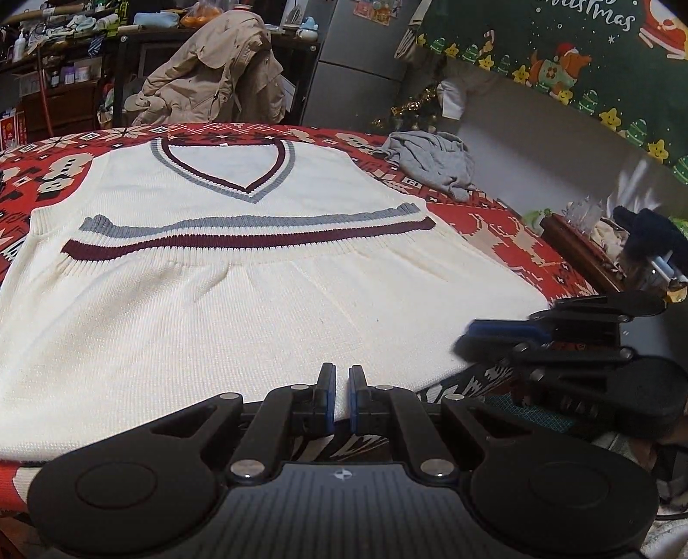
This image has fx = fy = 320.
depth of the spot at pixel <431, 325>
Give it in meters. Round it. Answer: 0.22 meters
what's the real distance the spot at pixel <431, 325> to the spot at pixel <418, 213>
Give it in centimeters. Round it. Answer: 17 centimeters
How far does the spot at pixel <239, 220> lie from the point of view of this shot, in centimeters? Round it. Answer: 25 centimeters
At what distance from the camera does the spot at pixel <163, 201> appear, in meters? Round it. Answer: 0.25 meters
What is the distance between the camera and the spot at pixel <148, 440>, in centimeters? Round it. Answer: 6 centimeters
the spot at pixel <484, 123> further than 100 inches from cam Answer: no
